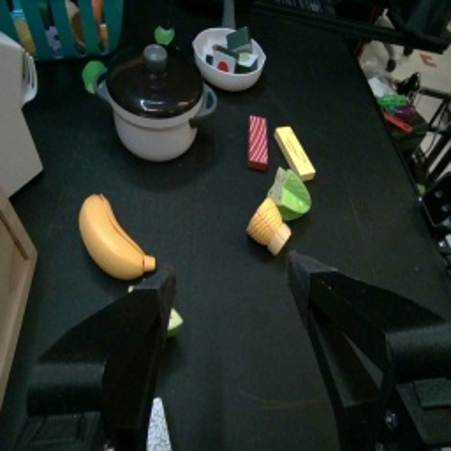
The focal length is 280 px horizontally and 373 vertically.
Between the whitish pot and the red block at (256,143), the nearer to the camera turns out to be the whitish pot.
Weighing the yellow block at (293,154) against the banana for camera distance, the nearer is the banana.
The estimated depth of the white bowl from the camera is 428 mm.
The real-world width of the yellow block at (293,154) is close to 25 mm.
